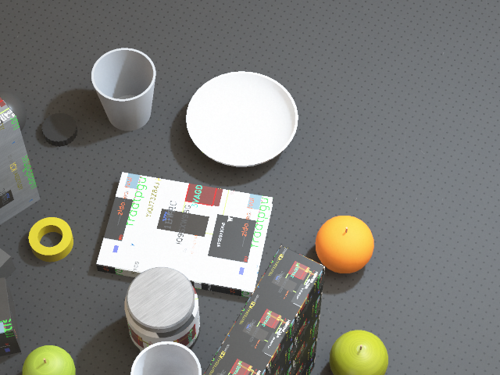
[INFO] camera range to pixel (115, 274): 166 centimeters
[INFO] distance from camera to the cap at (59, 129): 175 centimeters
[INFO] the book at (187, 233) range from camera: 167 centimeters
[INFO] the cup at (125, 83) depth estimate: 177 centimeters
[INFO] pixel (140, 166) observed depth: 174 centimeters
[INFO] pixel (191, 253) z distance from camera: 165 centimeters
